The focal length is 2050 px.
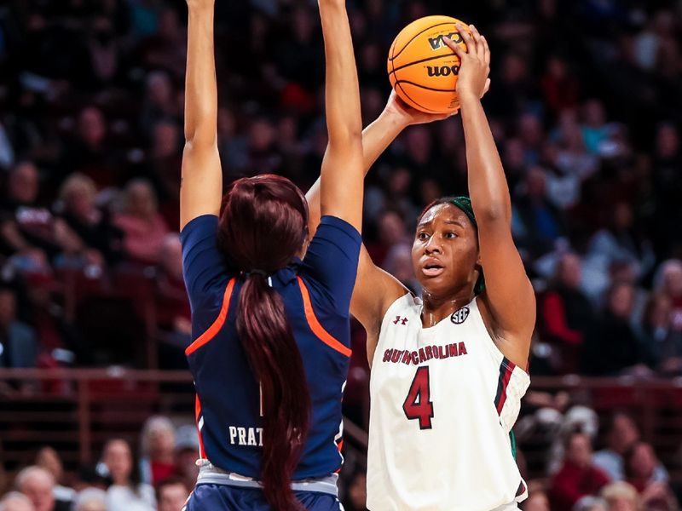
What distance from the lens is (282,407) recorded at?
5.33 metres

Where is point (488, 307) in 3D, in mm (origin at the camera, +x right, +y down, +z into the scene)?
(513, 182, 7097)

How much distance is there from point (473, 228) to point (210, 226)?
5.98 ft

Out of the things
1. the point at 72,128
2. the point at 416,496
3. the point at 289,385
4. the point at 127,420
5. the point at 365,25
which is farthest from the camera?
the point at 365,25

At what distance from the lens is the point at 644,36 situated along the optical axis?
2773 cm

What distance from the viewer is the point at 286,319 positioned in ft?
17.7

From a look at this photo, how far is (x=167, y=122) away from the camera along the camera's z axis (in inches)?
802

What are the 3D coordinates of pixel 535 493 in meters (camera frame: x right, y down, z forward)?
(1.41, 1.72, 14.78)

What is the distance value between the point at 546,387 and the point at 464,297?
1088cm

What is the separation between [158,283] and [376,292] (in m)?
9.77

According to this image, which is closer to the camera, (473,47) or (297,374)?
(297,374)

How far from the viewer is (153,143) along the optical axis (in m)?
20.5

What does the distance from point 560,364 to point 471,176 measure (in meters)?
12.8

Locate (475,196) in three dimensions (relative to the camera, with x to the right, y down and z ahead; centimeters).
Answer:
(44, -20, 674)

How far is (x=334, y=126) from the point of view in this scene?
18.7 ft

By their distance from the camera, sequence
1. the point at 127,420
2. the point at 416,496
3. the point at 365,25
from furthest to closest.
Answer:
the point at 365,25 > the point at 127,420 > the point at 416,496

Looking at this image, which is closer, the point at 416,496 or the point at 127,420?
the point at 416,496

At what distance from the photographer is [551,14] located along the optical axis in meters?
27.6

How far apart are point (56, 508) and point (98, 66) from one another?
9198mm

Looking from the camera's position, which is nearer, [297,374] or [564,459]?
[297,374]

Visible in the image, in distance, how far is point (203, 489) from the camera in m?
5.51

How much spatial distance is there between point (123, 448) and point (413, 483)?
7.34m

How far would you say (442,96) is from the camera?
287 inches
